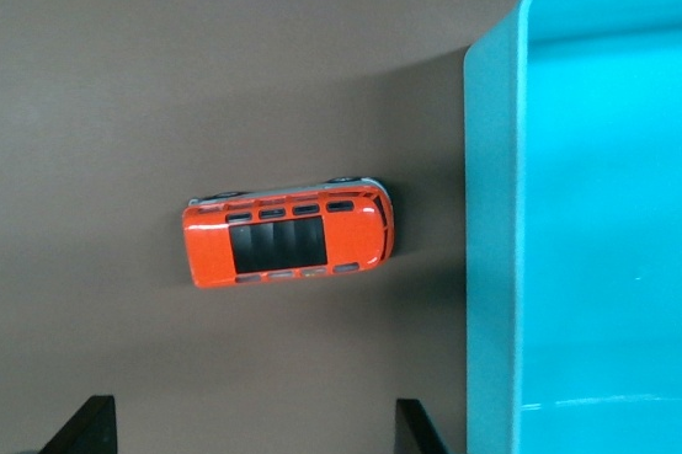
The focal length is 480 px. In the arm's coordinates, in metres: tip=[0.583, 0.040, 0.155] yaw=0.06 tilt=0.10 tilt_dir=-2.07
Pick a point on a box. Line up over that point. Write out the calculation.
Box: pixel (574, 81)
Going straight down, the gripper lands at: (284, 280)
Error right in the picture ~ 0.176 m
Error up in the picture ~ 0.124 m
Picture right, in the arm's axes = (cos(yaw), sin(yaw)) = (cos(0.06), sin(0.06)) = (0.998, 0.060)
Picture up, in the arm's axes = (-sin(yaw), cos(yaw)) = (-0.060, 0.998)
Move = error right * picture right + error up * picture up = 0.176 * (0.998, 0.060) + 0.124 * (-0.060, 0.998) = (0.168, 0.134) m
Target = tip + move = (0.583, 0.040) + (0.168, 0.134) = (0.751, 0.174) m
Length of the move = sqrt(0.168**2 + 0.134**2) = 0.215 m
Lined up before moving (within 0.02 m)? 0.215 >= 0.02, so no
